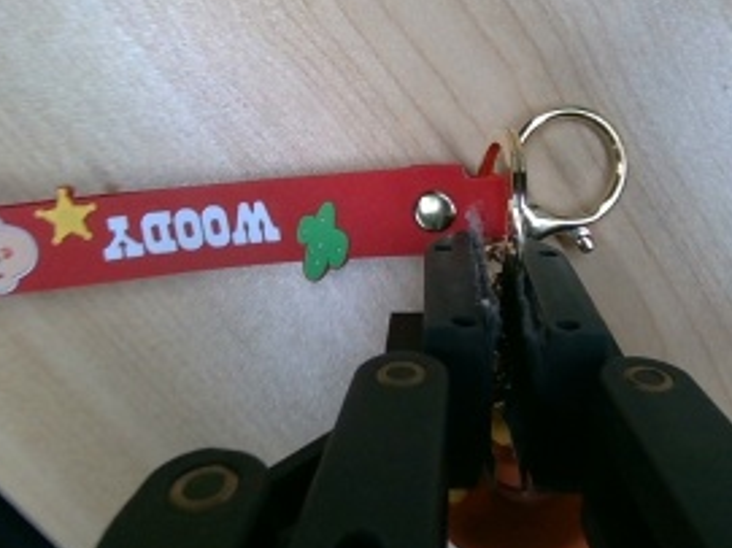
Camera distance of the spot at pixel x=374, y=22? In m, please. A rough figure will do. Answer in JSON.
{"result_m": 0.11}
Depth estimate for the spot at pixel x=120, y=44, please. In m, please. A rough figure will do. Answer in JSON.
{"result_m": 0.12}
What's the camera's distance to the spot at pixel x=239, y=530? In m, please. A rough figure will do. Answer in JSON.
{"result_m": 0.05}
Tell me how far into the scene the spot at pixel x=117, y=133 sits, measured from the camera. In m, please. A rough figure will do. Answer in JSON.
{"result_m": 0.12}
